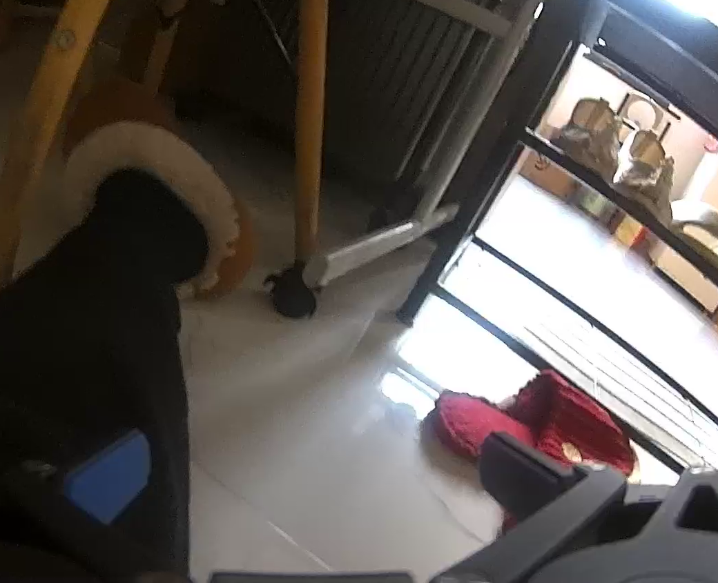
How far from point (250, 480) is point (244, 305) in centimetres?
19.9

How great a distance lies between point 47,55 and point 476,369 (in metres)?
0.528

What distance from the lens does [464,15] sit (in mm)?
595

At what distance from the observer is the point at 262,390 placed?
1.304ft

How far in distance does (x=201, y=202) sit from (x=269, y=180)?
1.249ft

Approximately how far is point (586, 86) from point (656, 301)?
167.3 cm

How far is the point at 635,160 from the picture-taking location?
1.739 feet

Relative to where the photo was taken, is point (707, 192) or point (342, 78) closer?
point (342, 78)

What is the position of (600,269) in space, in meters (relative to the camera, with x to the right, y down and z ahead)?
(0.841, -0.082, 1.643)

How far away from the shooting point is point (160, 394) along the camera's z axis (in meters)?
0.259

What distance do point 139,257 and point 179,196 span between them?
89mm

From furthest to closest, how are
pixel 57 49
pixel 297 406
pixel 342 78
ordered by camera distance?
pixel 342 78, pixel 297 406, pixel 57 49

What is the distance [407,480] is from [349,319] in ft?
0.684

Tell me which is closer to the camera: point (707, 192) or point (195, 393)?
point (195, 393)

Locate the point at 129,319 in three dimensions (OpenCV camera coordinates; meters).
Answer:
(-0.135, 0.016, 0.282)

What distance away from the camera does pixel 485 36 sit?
2.005 feet

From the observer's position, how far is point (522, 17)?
562 millimetres

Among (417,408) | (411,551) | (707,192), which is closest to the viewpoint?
(411,551)

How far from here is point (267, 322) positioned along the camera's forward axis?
474mm

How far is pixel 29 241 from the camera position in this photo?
403 millimetres

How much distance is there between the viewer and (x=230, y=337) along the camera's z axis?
1.415ft

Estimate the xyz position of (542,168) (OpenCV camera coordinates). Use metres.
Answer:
(1.026, -0.683, 2.680)

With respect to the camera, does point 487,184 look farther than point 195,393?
Yes
